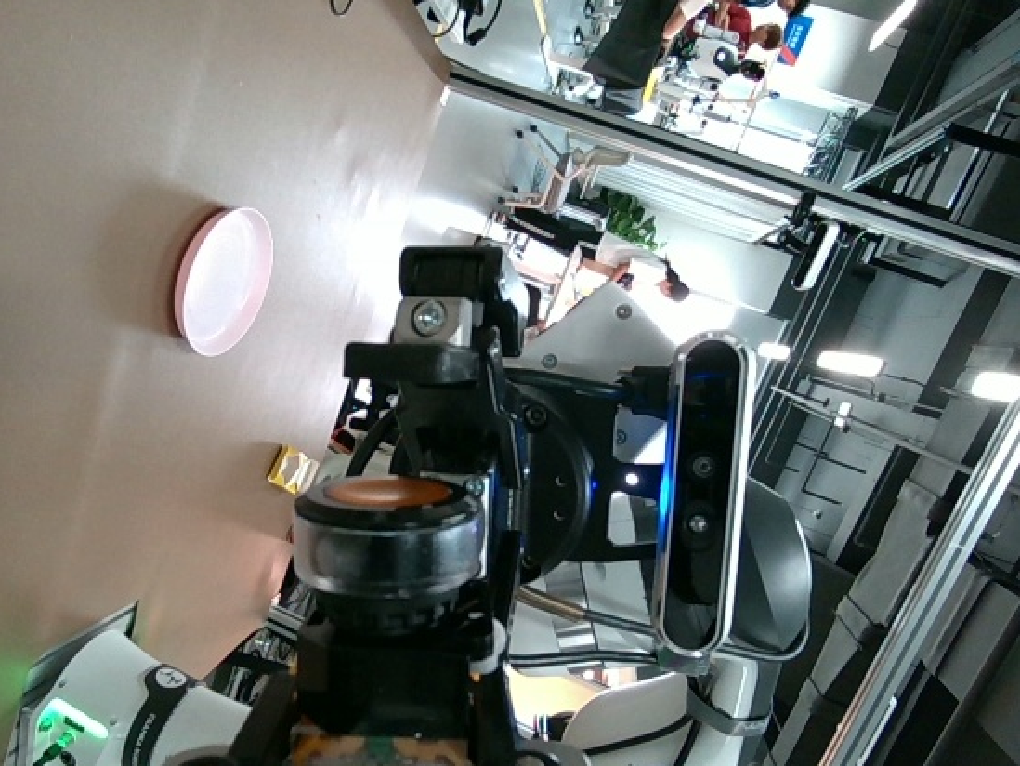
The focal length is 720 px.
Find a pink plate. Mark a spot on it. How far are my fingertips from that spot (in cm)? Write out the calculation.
Where the fingertips would meet: pixel (387, 709), depth ≈ 16.4 cm
Pink plate: pixel (223, 279), depth ≈ 86.2 cm
Ahead = object depth - fingertip depth = 86.2 - 16.4 = 69.8 cm
Right of the fingertips ≈ -24.1 cm
Down from the fingertips ≈ -25.1 cm
Distance = √(ahead² + right² + down²) = √(69.8² + (-24.1)² + (-25.1)²) = 78.0 cm
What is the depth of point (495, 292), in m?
0.225
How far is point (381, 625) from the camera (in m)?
0.146
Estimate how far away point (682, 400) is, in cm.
22.0
